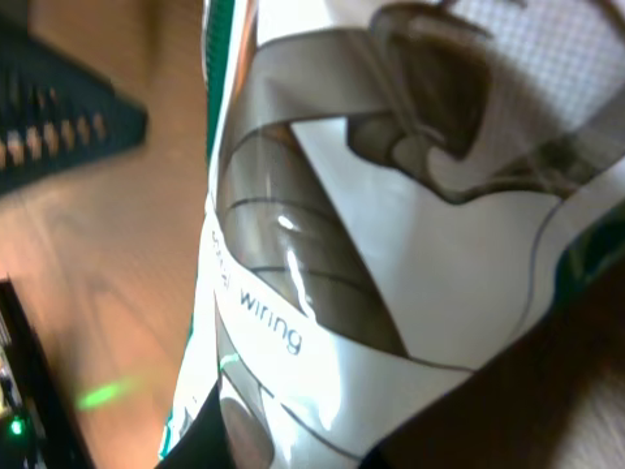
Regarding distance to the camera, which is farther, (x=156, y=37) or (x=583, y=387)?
(x=156, y=37)

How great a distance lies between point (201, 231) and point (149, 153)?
54 mm

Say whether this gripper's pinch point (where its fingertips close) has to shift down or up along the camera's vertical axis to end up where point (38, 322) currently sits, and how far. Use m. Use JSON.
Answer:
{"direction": "down", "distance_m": 0.053}

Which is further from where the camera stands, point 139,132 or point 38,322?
point 38,322

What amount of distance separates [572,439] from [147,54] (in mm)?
201

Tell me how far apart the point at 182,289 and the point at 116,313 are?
8.7cm

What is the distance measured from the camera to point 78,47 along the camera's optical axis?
238 mm

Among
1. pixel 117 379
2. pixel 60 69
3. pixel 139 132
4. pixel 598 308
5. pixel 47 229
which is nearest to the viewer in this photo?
pixel 598 308

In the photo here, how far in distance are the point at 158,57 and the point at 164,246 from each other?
0.085 m

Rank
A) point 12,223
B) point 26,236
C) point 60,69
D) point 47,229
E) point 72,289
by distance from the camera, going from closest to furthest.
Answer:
point 60,69 < point 72,289 < point 47,229 < point 26,236 < point 12,223

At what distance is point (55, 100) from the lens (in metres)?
0.123

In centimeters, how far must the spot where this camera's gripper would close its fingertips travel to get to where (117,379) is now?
21.1

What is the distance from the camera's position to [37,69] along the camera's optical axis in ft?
0.377

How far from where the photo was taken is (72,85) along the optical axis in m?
0.124

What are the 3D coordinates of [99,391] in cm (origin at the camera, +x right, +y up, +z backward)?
(-4.4, -3.3, -8.4)

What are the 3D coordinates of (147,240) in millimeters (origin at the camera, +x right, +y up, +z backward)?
(-83, -3, -207)

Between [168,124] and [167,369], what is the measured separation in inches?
4.80

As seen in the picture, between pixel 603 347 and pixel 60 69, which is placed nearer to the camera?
pixel 603 347

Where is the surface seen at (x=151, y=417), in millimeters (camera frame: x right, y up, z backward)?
(-91, -103, -230)

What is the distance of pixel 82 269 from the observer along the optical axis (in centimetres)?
28.2

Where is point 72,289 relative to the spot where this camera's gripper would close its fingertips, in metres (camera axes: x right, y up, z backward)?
(-0.173, -0.008, -0.210)

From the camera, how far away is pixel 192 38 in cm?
16.0

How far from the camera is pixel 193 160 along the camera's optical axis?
17.0 cm

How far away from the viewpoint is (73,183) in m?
0.273

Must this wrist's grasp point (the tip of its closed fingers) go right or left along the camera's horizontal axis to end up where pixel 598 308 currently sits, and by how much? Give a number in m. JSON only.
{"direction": "right", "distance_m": 0.063}

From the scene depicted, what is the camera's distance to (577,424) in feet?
0.295

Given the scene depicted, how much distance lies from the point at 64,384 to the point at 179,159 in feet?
0.958
